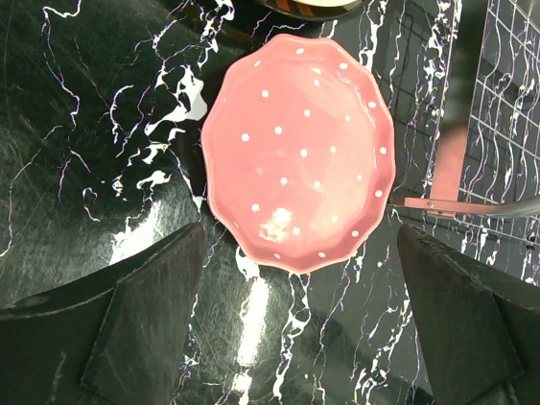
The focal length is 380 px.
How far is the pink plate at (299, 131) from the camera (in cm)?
31.0
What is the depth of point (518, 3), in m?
0.45
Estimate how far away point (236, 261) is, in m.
0.30
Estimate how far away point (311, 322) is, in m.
0.35
